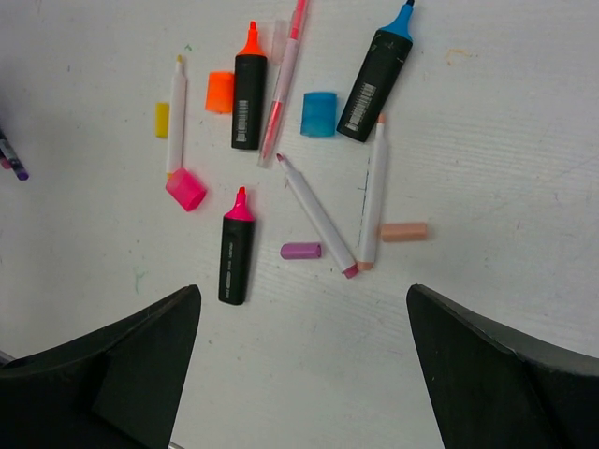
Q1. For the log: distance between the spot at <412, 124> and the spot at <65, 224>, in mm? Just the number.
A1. 375

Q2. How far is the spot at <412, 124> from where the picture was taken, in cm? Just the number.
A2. 25.8

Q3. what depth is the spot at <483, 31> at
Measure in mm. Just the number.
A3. 237

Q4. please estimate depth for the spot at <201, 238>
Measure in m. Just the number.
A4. 0.332

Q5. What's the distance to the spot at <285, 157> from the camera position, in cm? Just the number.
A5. 29.6

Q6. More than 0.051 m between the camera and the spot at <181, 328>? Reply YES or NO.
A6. YES.

